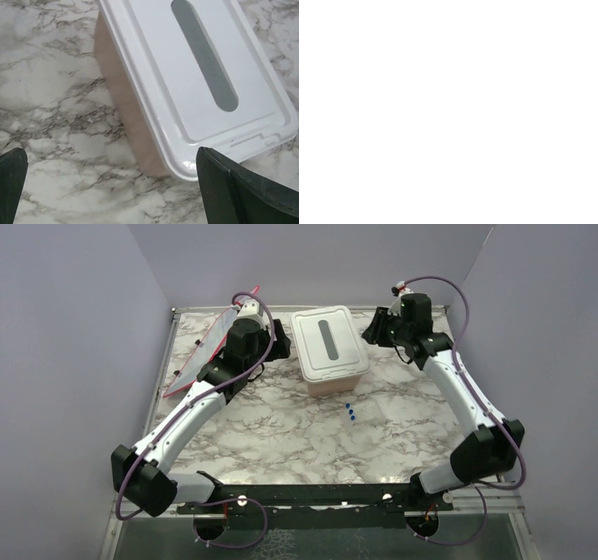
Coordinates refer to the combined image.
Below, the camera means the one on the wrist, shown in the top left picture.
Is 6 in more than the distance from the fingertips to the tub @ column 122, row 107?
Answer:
No
